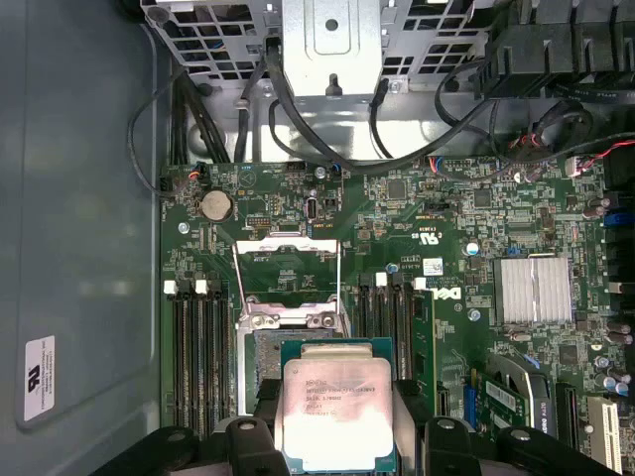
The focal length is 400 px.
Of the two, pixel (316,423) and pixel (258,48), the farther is pixel (258,48).
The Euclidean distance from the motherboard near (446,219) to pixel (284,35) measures 15.4 centimetres.
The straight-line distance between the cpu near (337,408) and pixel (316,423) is 1.0 centimetres.
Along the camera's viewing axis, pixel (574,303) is 26.0 centimetres out.
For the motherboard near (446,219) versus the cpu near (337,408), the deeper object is the motherboard.
